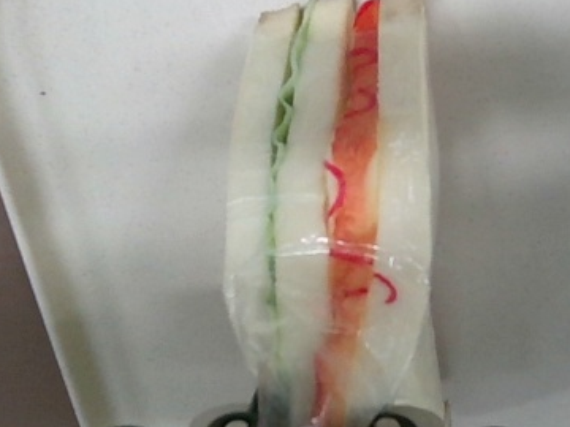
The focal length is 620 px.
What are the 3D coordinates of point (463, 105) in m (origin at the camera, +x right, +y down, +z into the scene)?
(0.055, -0.033, 0.183)

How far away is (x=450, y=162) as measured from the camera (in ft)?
0.62

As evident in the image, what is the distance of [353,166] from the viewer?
136mm

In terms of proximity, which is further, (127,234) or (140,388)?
(140,388)

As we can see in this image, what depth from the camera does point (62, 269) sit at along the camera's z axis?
0.732ft

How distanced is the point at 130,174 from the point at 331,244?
0.330 ft

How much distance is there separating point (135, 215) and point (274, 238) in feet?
0.30

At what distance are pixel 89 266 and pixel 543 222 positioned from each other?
0.15 meters

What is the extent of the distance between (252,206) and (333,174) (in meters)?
0.02

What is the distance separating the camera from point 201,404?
9.37 inches

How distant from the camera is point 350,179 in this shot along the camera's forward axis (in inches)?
5.32

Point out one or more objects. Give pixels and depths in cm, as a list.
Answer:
- sandwich (331, 222): 13.2 cm

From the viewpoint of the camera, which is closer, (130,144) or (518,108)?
(518,108)

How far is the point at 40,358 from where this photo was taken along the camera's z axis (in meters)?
0.24

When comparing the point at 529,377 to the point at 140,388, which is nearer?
the point at 529,377

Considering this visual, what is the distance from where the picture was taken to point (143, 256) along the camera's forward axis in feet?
0.72

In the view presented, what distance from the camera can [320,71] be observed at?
155mm

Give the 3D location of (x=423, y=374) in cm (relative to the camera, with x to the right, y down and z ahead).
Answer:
(3.0, 3.5, 13.3)
